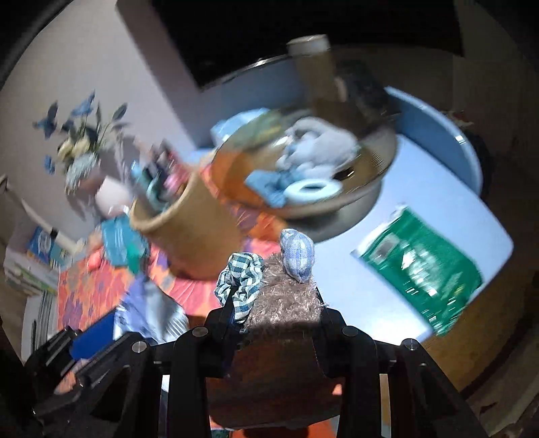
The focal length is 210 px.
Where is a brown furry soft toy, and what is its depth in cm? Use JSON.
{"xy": [285, 311], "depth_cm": 8.1}
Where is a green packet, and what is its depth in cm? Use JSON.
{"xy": [437, 279], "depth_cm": 16.4}
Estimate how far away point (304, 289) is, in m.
0.085
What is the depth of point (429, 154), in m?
0.263
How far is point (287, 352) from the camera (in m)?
0.179
